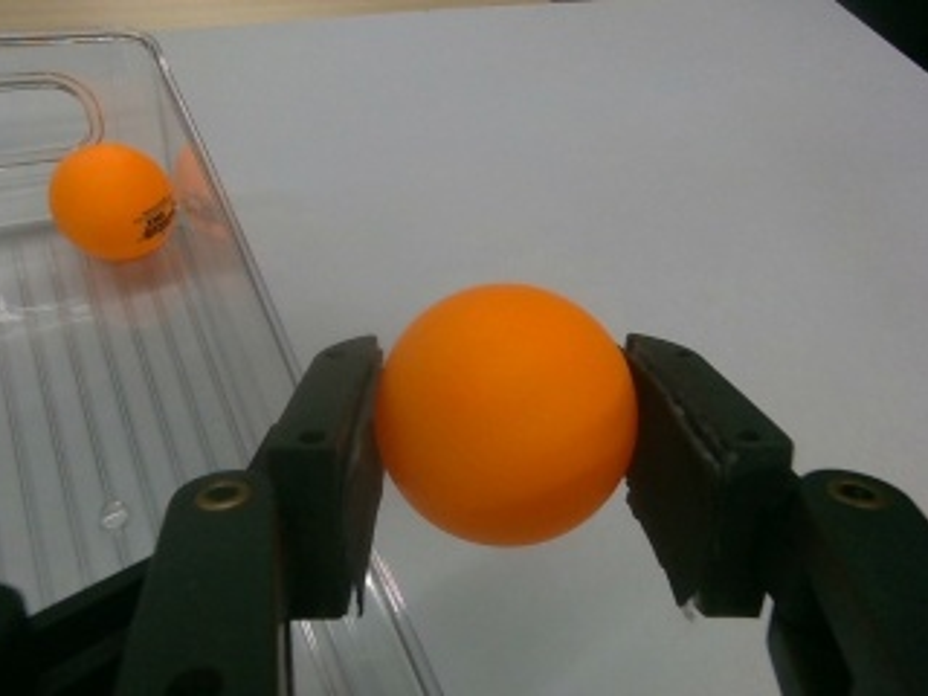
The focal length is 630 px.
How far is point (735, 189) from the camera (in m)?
0.352
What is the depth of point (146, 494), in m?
0.191
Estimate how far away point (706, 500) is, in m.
0.070
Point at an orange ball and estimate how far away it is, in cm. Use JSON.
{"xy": [506, 398], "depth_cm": 7.1}
